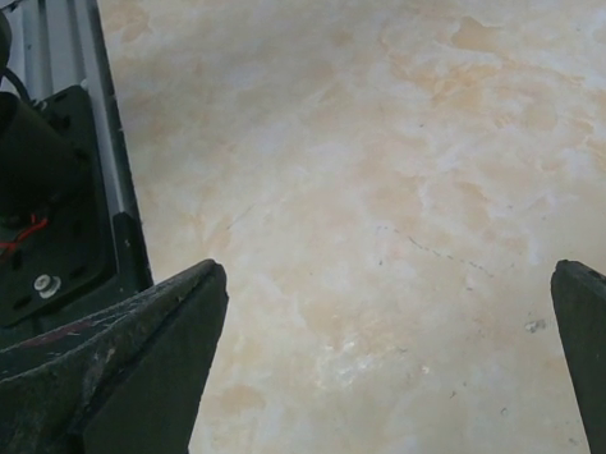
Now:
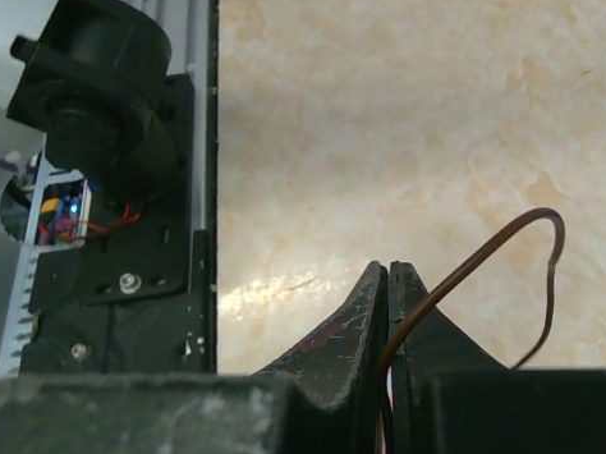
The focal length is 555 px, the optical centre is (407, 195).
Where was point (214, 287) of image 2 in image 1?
[146, 261]
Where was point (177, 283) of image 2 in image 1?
[99, 268]
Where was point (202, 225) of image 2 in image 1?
[121, 209]
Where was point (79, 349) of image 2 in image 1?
hidden
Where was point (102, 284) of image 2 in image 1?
[21, 300]
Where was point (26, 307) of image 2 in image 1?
out of view
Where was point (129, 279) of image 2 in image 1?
[45, 280]
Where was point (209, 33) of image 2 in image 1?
[95, 48]
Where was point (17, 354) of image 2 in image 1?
out of view
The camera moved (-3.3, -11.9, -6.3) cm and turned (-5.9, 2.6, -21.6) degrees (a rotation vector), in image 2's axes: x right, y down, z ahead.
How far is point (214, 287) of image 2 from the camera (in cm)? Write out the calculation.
Same point in image 1: (146, 261)
Lens distortion: small
Without the rotation = (146, 261) rotated by (5.9, -2.6, 21.6) degrees = (119, 98)
Disparity in y = 98 - 287 = -189 px
Pixels from centre = 98 - 195 = -97 px
Depth = (focal length · move down - pixels from centre · move ahead) / disparity = (555 · (-11.9) - (-97) · (-6.3)) / (-189) = (-6604.5 - 611.1) / (-189) = -7215.6 / (-189) = 38.2 cm
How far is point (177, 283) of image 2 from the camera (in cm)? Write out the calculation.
Same point in image 1: (99, 268)
Lens distortion: small
Without the rotation = (99, 268) rotated by (5.9, -2.6, 21.6) degrees = (70, 87)
Disparity in y = 87 - 283 = -196 px
Pixels from centre = 87 - 195 = -108 px
Depth = (focal length · move down - pixels from centre · move ahead) / disparity = (555 · (-11.9) - (-108) · (-6.3)) / (-196) = (-6604.5 - 680.4) / (-196) = -7284.9 / (-196) = 37.2 cm
